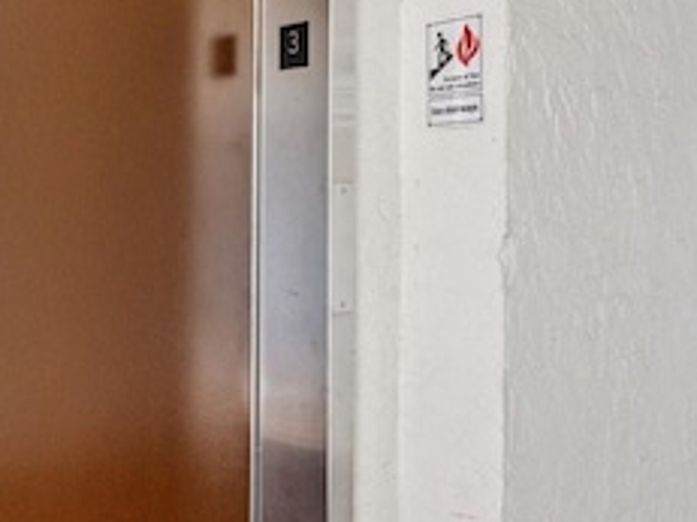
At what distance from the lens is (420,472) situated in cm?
219

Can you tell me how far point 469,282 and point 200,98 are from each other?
0.70 m

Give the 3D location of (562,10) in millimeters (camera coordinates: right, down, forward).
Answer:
(482, -565, 2110)

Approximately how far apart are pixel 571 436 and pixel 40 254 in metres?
1.23

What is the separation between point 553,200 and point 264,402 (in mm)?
785

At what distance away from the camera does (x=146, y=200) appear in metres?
1.96

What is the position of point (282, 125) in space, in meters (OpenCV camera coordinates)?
(-0.14, -0.30, 2.09)

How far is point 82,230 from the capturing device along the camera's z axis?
187 centimetres

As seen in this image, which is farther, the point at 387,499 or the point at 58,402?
the point at 387,499

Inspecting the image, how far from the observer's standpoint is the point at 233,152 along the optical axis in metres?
2.11

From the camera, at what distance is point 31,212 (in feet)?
5.90

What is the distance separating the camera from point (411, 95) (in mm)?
2135

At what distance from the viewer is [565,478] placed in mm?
2211

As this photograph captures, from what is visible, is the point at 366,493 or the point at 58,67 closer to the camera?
the point at 58,67

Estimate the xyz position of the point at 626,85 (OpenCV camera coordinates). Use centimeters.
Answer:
(68, -43, 232)

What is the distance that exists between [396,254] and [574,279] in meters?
0.42

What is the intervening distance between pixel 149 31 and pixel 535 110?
32.7 inches

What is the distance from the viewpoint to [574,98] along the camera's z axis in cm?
216

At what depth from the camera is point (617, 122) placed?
7.54ft

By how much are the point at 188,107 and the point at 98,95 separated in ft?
0.70

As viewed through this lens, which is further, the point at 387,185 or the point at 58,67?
the point at 387,185
